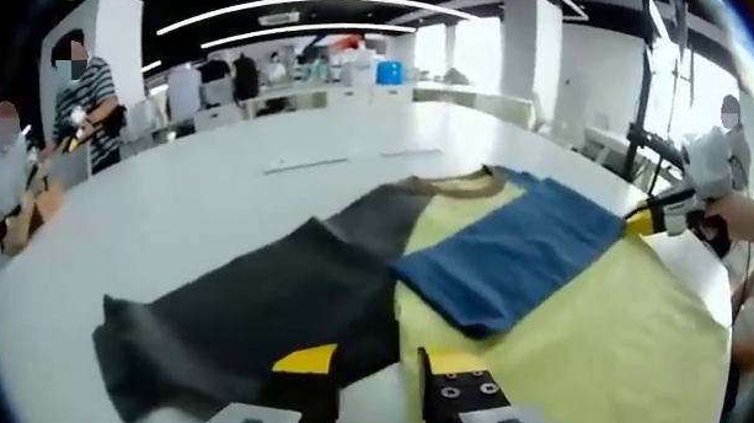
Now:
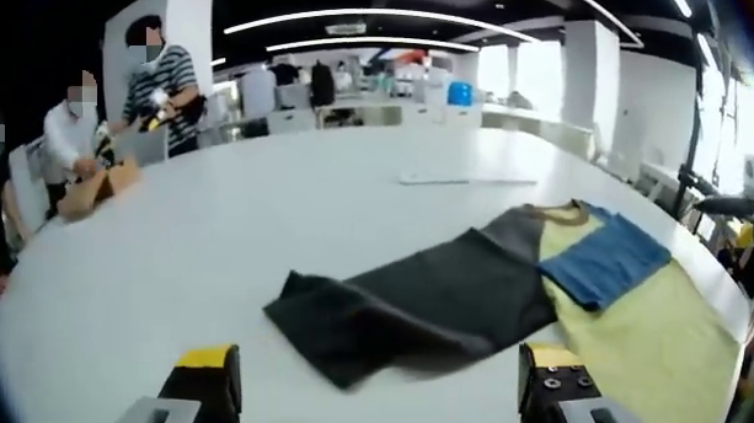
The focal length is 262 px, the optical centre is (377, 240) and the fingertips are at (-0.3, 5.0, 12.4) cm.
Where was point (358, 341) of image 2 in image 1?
[127, 376]
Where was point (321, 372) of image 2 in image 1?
[114, 407]
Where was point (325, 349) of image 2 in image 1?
[112, 383]
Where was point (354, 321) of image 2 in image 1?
[124, 354]
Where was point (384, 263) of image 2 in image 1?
[196, 277]
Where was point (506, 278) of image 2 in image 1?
[334, 289]
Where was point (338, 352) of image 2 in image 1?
[120, 386]
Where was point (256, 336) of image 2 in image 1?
[87, 366]
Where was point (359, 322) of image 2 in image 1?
[126, 356]
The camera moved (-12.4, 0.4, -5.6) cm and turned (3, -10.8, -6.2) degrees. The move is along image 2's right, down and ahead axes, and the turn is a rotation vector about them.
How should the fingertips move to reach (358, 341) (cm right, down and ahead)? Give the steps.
In image 1: (127, 376)
Lens distortion: too large to triangulate
Estimated depth ≈ 16.7 cm
Right of the camera ≈ -1.3 cm
Down from the camera ≈ 6.8 cm
From the fingertips = (right, down, depth) - fingertips = (-1.3, 6.8, 16.7) - (-0.3, 5.0, 12.4) = (-1.0, 1.8, 4.3) cm
Is that point where the fingertips would close? no
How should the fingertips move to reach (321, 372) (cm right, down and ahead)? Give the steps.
In image 1: (114, 407)
Lens distortion: too large to triangulate
Estimated depth ≈ 15.9 cm
Right of the camera ≈ -3.8 cm
Down from the camera ≈ 9.0 cm
From the fingertips = (right, down, depth) - fingertips = (-3.8, 9.0, 15.9) - (-0.3, 5.0, 12.4) = (-3.5, 4.0, 3.5) cm
Is that point where the fingertips would close? no
